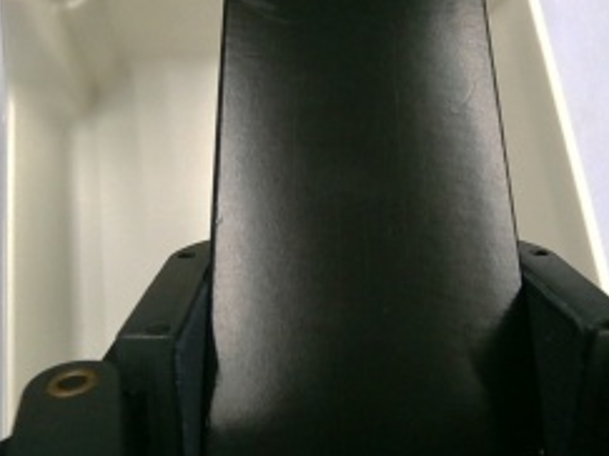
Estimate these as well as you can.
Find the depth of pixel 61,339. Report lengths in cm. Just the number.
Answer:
22.3
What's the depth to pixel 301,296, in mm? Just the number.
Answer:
83
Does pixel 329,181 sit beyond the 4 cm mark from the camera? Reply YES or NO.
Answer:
YES
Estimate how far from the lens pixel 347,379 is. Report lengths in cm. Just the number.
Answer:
8.0
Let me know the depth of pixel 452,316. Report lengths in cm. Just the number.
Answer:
8.3
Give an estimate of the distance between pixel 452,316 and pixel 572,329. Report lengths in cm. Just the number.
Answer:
1.8
